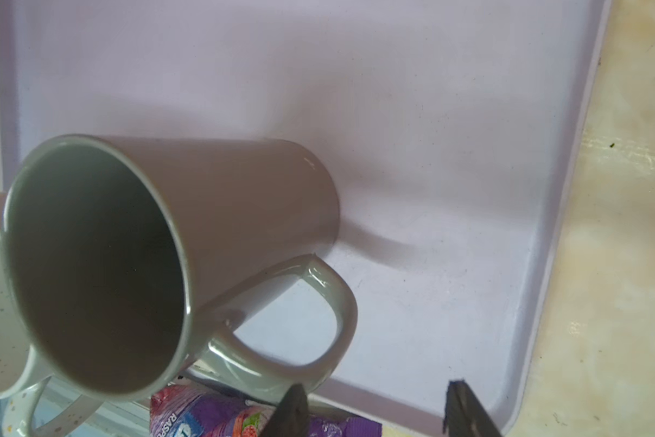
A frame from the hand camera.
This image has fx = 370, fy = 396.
Along the gripper's pointing direction, the tray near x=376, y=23 lies ahead of the fingertips by 14.6 centimetres.
Centering the claw on the tray means moving it 0.2 centimetres right and 7.7 centimetres up.
